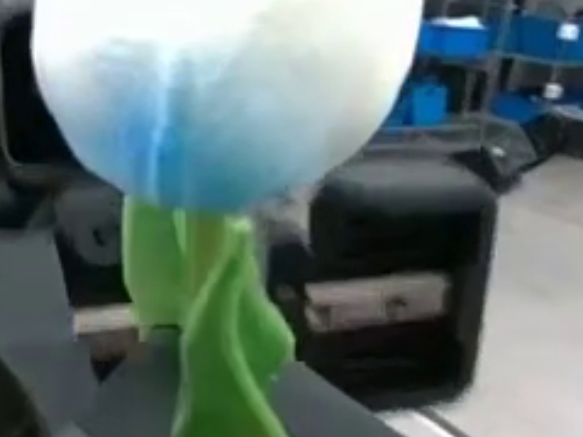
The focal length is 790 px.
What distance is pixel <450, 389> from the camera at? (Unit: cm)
~22.1 centimetres
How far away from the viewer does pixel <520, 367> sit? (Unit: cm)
~321.0 centimetres
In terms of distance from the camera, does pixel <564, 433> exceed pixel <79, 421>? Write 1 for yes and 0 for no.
1
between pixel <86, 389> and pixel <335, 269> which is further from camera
Pixel <335, 269>
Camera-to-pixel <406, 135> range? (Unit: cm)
~605.1 centimetres
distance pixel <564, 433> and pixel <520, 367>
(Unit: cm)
~44.7 centimetres
